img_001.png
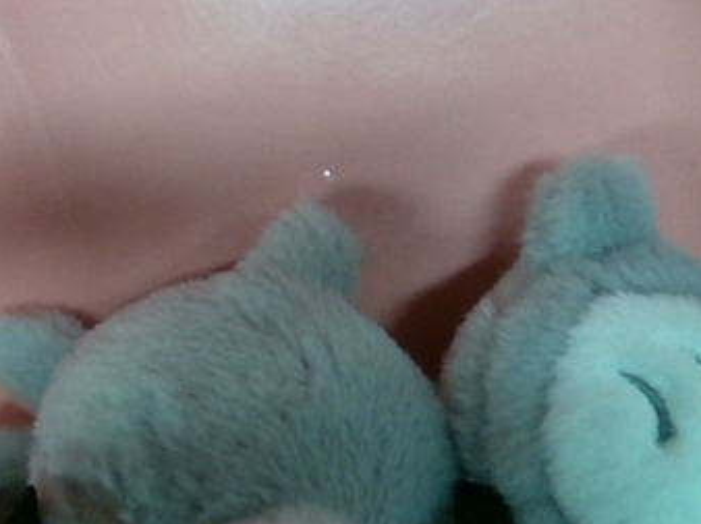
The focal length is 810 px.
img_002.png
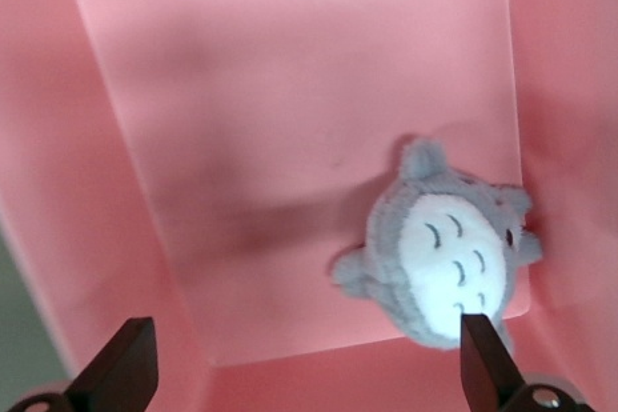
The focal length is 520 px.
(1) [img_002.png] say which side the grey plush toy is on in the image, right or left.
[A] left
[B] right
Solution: B
